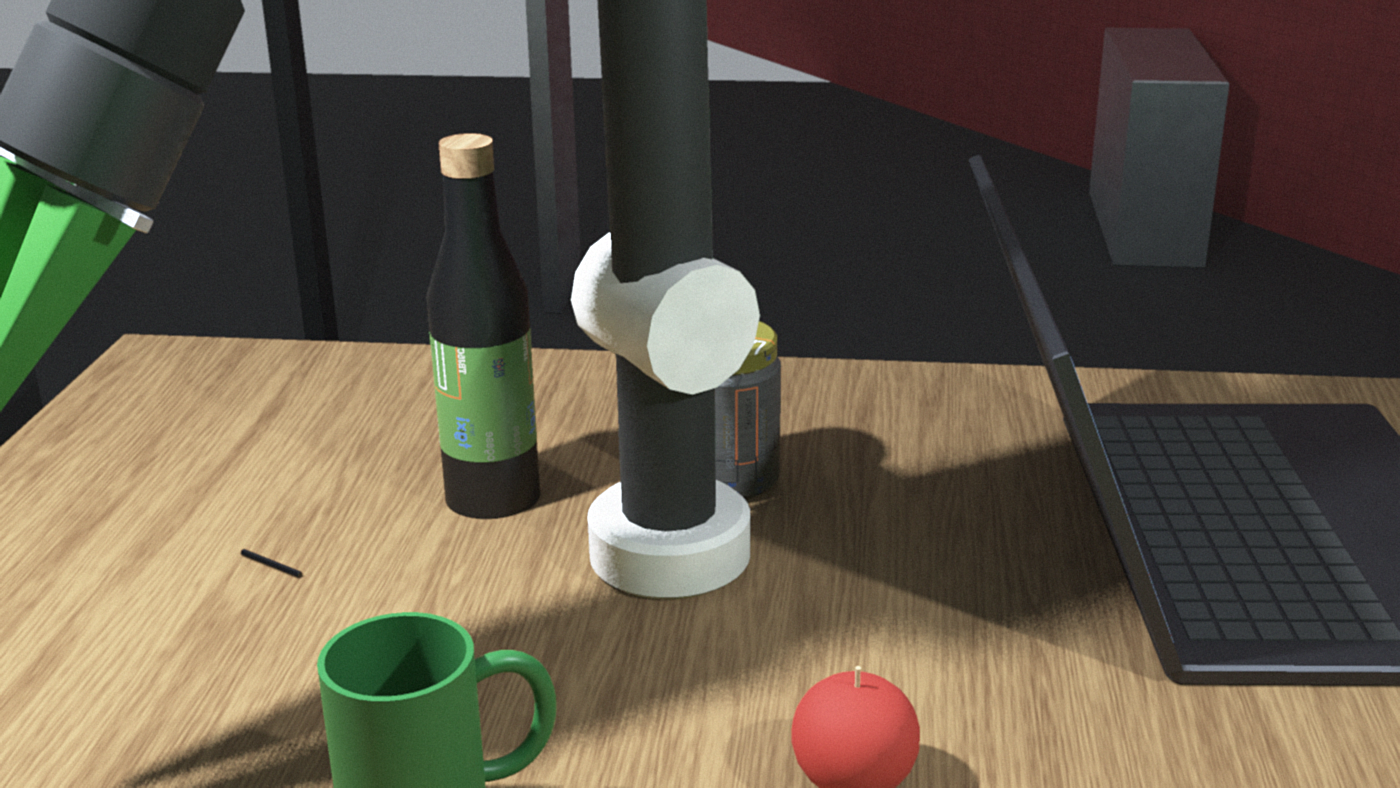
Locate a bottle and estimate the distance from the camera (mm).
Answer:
[481, 346], 938 mm

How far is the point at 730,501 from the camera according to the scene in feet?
3.061

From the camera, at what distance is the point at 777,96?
16.817 ft

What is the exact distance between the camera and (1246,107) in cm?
390.7

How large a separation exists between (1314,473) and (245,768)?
65.9cm

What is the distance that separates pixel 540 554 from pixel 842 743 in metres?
0.287

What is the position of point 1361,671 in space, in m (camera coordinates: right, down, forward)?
(0.337, 0.141, 0.816)

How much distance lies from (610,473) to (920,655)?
27.2cm

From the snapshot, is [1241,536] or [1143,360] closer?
[1241,536]

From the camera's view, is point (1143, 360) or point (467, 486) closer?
point (467, 486)

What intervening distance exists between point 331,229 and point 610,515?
326.5 cm

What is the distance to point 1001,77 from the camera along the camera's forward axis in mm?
4600

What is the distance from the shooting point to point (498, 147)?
4654 millimetres

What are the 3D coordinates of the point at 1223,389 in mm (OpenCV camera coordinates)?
(373, -3, 1143)

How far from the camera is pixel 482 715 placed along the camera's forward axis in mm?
809

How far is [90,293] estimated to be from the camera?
365.4 centimetres

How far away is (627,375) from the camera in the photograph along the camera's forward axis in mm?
871

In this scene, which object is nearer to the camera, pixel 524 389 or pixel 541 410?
pixel 524 389
